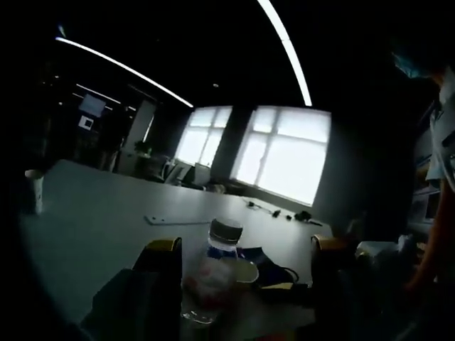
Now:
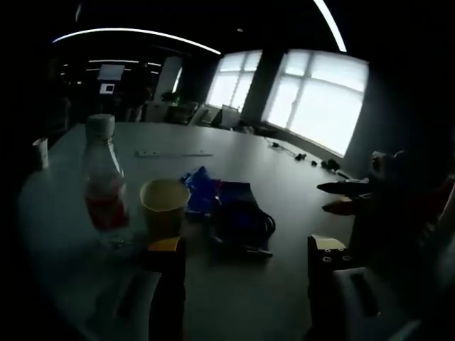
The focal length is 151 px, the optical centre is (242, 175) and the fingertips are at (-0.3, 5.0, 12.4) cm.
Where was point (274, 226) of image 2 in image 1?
[297, 278]
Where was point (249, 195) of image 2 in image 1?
[264, 257]
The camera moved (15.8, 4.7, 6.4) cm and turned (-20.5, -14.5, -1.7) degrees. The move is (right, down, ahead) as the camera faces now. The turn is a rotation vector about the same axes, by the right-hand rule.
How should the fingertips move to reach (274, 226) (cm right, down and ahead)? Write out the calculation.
Same point in image 1: (297, 278)
Lens distortion: too large to triangulate
Depth ≈ 28.1 cm
Right of the camera ≈ 6.2 cm
Down from the camera ≈ 10.1 cm
Offset = (right, down, depth) - fingertips = (6.2, 10.1, 28.1) - (-0.3, 5.0, 12.4) = (6.5, 5.1, 15.7) cm
Between the fingers? no
